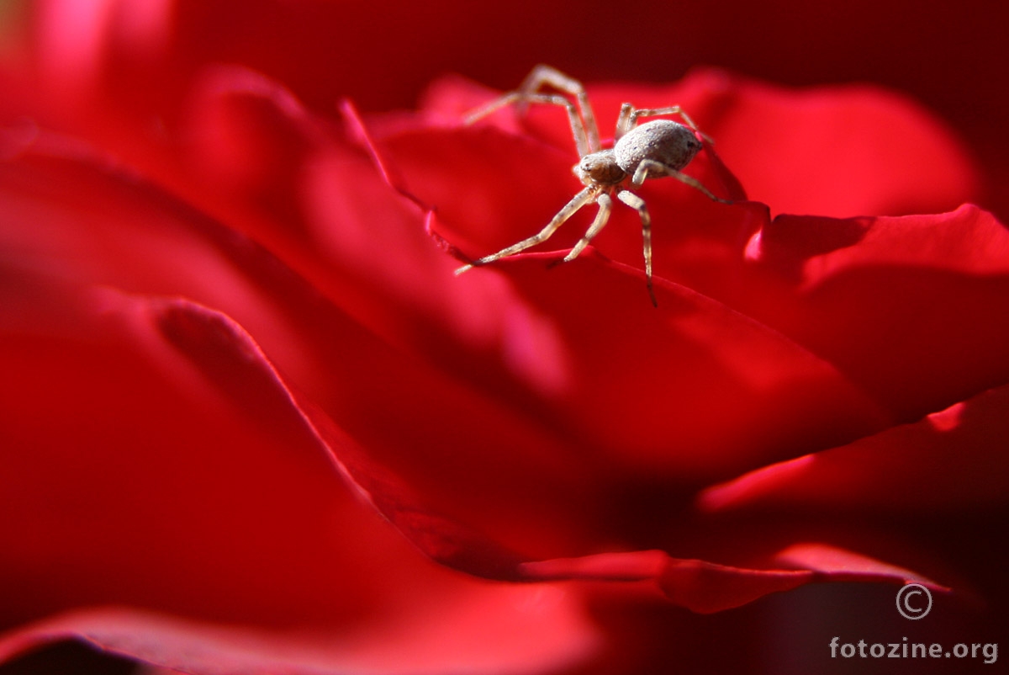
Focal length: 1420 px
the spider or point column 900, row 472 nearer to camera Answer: Should be point column 900, row 472.
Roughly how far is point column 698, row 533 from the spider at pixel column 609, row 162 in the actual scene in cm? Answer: Looks like 3 cm.
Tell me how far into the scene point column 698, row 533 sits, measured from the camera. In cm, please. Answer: Depth: 5 cm.
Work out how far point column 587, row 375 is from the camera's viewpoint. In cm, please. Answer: Roughly 5 cm from the viewpoint.
